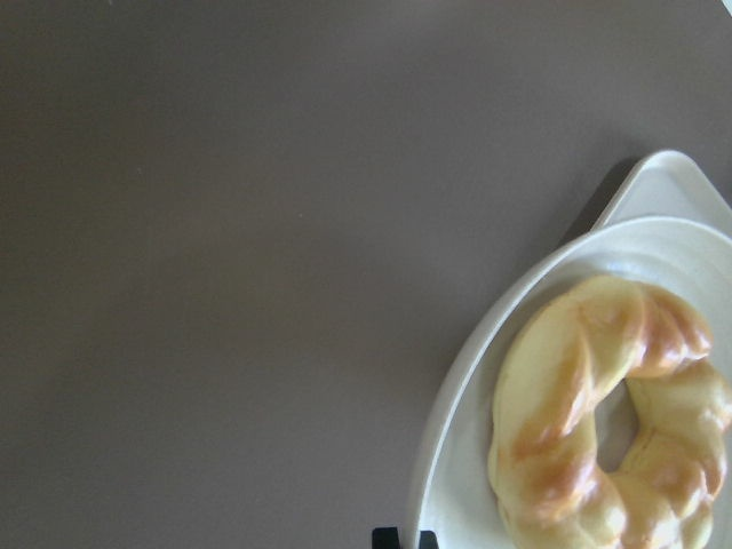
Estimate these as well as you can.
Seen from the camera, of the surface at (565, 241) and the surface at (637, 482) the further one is the surface at (565, 241).
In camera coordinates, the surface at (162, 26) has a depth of 26.4 cm.
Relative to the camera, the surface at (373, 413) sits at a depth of 30.0 cm.
